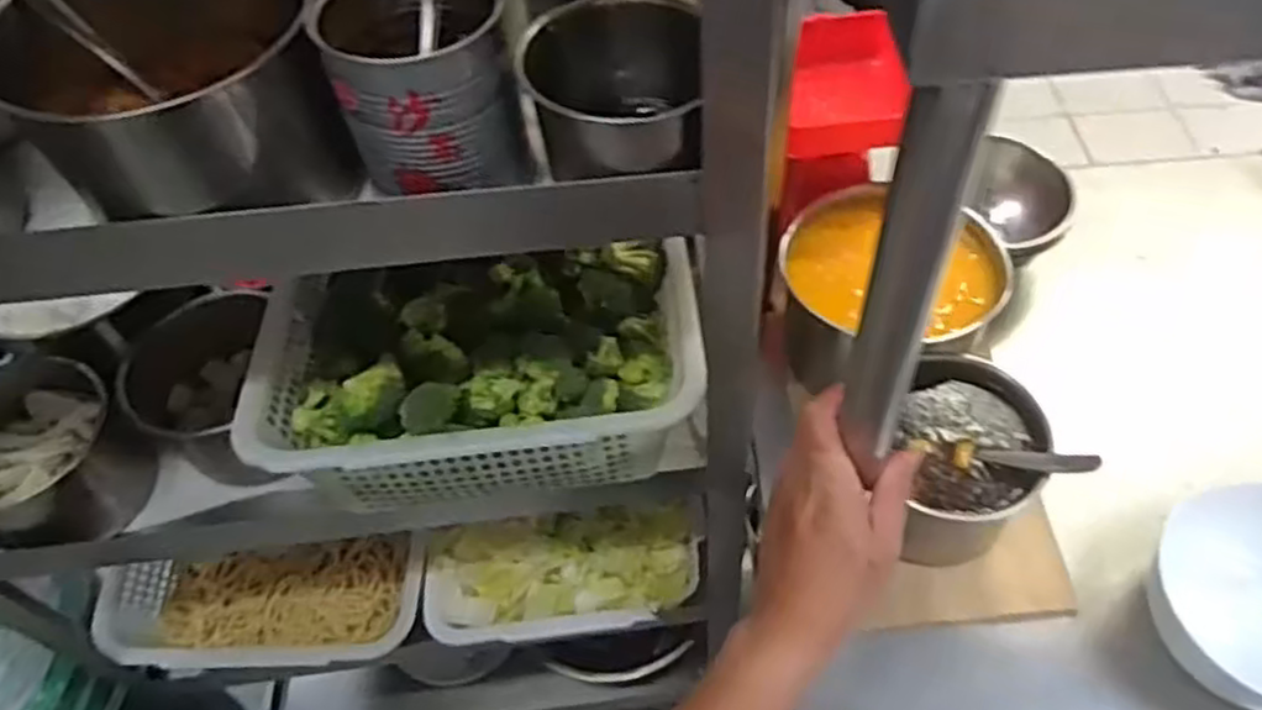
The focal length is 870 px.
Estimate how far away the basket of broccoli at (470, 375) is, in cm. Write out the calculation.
Edge pixels: (237, 405), (703, 354)
Physical span ≈ 40.1 cm
Apparent span = √((703 - 237)² + (405 - 354)²) = 469 px
Depth = focal length × physical span / apparent span = 870 × 40.1 / 469 = 74.4 cm
